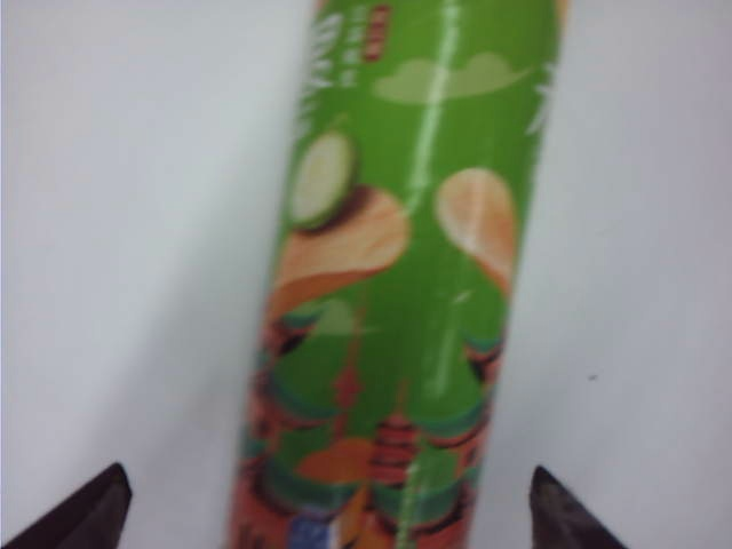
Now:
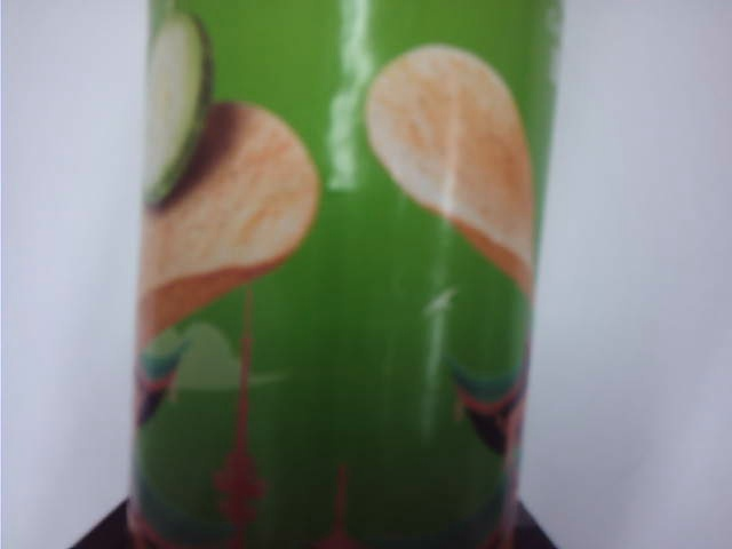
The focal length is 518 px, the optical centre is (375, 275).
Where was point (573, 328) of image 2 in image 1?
[593, 134]
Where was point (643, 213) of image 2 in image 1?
[656, 65]
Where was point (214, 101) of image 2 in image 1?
moved
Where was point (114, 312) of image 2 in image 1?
[264, 47]
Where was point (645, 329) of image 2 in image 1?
[639, 145]
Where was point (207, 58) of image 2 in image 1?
moved
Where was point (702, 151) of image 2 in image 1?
[702, 34]
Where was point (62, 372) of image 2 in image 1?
[211, 83]
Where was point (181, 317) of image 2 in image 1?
moved
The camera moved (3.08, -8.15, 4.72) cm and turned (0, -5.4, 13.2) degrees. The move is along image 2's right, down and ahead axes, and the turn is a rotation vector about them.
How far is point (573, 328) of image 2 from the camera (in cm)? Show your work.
Same point in image 1: (593, 134)
Lens distortion: small
Without the rotation = (593, 134) rotated by (0, 5.4, -13.2) degrees = (612, 74)
Disparity in y = 74 - 328 = -254 px
Pixels from centre = 74 - 275 = -201 px
Depth = (focal length · move down - pixels from centre · move ahead) / disparity = (518 · (-8.15) - (-201) · 4.72) / (-254) = (-4221.7 - (-948.72)) / (-254) = -3272.98 / (-254) = 12.9 cm
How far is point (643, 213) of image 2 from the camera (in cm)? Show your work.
Same point in image 1: (656, 65)
Lens distortion: small
Without the rotation = (656, 65) rotated by (0, 5.4, -13.2) degrees = (662, -14)
Disparity in y = -14 - 213 = -227 px
Pixels from centre = -14 - 275 = -289 px
Depth = (focal length · move down - pixels from centre · move ahead) / disparity = (518 · (-8.15) - (-289) · 4.72) / (-227) = (-4221.7 - (-1364.08)) / (-227) = -2857.62 / (-227) = 12.6 cm
